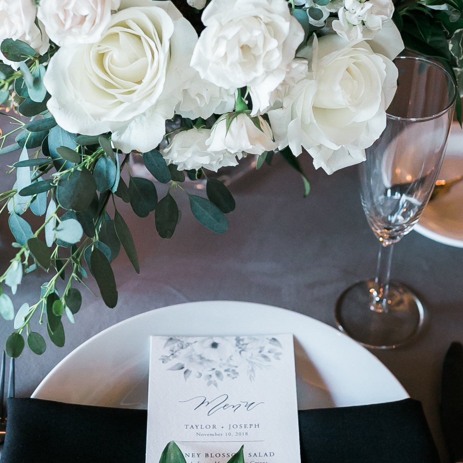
> Please, the length of the clear glass goblet at x=399, y=199?
203 mm
> How far back from the lens is the clear glass goblet at x=399, y=199?
978 mm
